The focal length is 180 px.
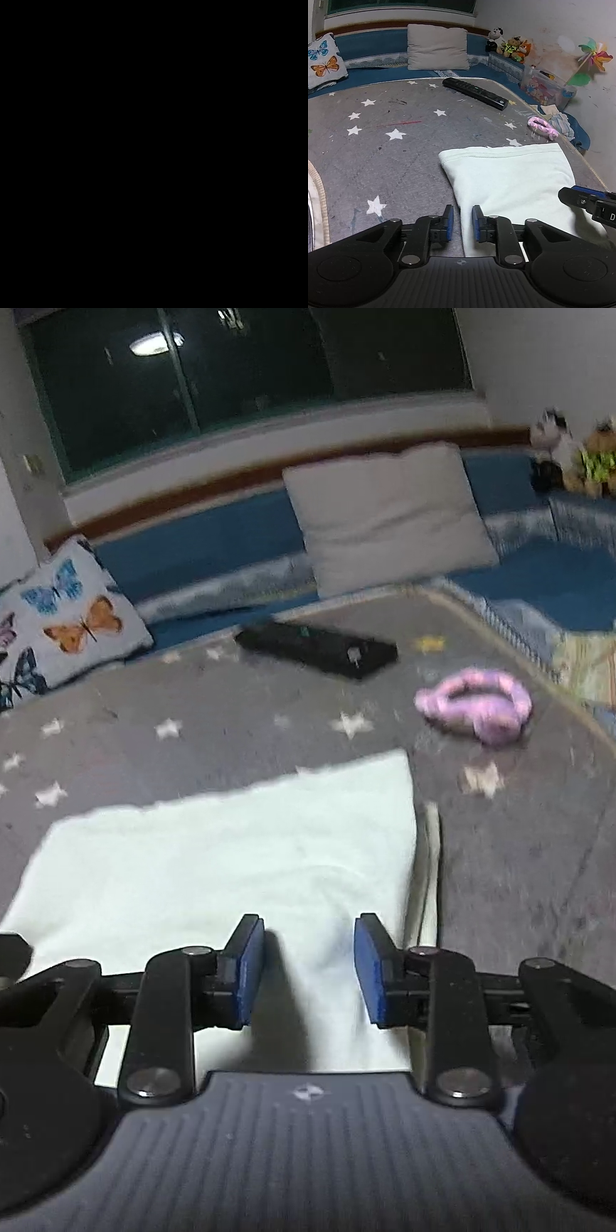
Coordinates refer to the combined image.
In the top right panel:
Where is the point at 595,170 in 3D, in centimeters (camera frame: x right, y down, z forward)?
(112.2, 11.3, 116.1)

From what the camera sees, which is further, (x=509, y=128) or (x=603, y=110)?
(x=603, y=110)

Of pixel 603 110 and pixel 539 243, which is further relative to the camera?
pixel 603 110

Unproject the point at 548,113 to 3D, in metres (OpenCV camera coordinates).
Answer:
(0.614, -0.293, 1.129)

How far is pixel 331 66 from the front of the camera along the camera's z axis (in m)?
0.94

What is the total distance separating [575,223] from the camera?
0.17 metres

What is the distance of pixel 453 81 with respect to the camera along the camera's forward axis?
0.40 meters

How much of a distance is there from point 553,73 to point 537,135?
4.604 ft

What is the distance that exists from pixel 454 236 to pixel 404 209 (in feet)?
0.19

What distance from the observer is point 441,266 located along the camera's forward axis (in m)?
0.06

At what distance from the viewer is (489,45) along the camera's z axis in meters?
1.68

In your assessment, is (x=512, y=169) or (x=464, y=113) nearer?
(x=512, y=169)

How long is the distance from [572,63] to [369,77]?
1.67 metres

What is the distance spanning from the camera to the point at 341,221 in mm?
140

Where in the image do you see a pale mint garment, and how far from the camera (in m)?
[508,180], 0.195 m

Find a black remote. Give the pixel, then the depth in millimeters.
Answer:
[475,93], 382 millimeters

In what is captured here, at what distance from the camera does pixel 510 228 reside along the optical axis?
88mm

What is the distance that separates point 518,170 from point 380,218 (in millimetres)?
165

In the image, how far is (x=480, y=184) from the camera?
18.6 centimetres

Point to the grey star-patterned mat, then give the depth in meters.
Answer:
[378, 147], 0.224 meters

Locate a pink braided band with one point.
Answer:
(543, 127)
